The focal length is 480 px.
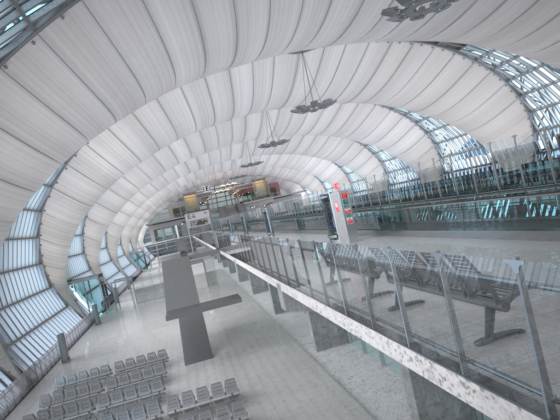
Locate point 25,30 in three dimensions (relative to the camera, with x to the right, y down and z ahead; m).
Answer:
(-10.67, -7.51, 20.33)

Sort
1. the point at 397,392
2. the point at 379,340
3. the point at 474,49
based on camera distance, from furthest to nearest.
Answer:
the point at 474,49 → the point at 397,392 → the point at 379,340

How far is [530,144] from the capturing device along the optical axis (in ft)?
37.1

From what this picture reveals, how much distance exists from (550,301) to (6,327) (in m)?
33.6

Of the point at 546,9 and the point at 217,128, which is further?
the point at 217,128

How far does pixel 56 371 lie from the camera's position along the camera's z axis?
29.2 m

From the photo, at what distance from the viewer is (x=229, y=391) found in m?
17.8

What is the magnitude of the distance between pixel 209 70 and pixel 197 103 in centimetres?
1217

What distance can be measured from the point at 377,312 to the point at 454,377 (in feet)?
4.98

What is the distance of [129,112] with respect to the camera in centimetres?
2984

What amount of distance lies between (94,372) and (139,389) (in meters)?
5.62

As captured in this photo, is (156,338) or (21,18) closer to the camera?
(21,18)

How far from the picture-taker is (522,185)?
11874 mm

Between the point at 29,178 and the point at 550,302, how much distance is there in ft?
91.0

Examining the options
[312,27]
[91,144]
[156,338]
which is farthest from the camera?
[91,144]

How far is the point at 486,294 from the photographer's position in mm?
3455

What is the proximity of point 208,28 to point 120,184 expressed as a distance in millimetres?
38013

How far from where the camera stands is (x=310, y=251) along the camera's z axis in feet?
26.5

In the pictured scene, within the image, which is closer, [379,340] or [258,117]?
[379,340]

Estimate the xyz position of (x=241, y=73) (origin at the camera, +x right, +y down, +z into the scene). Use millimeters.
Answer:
(-3243, -11690, 41384)

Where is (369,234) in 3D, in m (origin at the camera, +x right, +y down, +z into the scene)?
(3.31, 0.91, 17.83)

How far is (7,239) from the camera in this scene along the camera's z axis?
33567mm

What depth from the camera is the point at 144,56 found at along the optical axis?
81.5 feet
